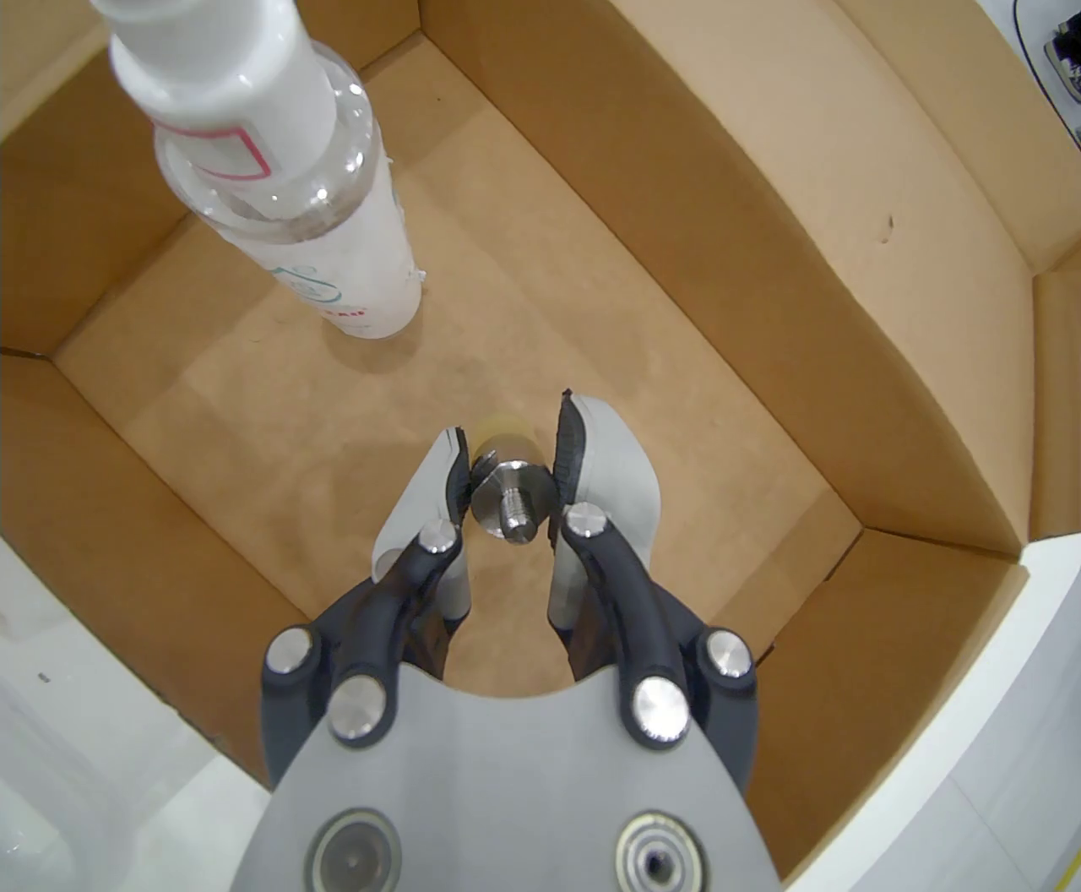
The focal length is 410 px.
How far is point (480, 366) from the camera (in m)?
0.166
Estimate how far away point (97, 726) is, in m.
0.144
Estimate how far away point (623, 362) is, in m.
0.174
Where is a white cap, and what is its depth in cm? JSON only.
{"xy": [231, 84], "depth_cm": 5.0}
